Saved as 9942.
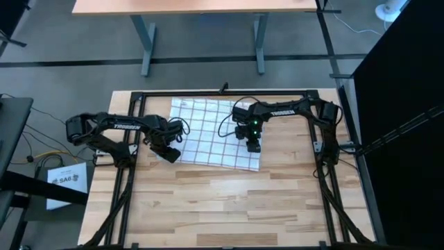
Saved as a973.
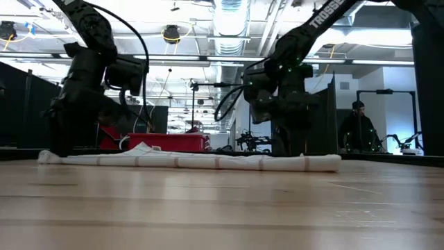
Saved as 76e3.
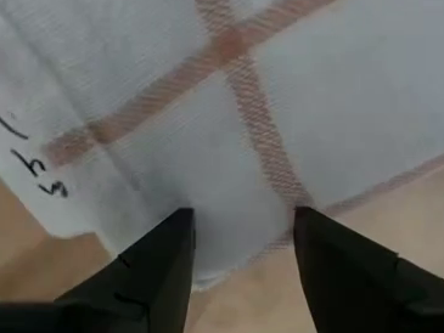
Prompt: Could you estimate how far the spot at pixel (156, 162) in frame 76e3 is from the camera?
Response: Around 4.4 in.

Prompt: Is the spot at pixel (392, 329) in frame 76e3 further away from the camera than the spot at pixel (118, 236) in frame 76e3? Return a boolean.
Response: false

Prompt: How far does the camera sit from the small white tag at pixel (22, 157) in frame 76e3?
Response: Maybe 4.2 in.

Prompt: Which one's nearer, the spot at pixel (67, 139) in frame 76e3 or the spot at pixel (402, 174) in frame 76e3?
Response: Closer: the spot at pixel (67, 139) in frame 76e3

